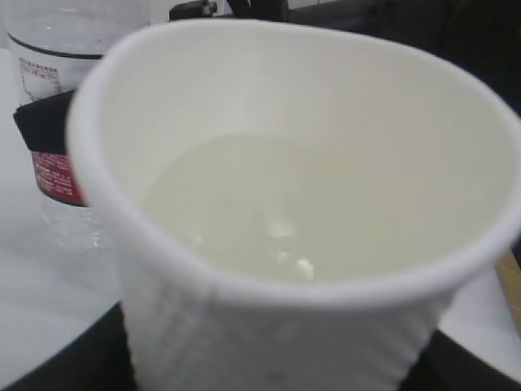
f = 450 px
image from the wrist: is it up or down to get on the bottle Answer: up
Give the lateral move that would center the gripper on the bottle. Report lengths in centimetres. Number only. Use signs: + is right. Answer: -8.3
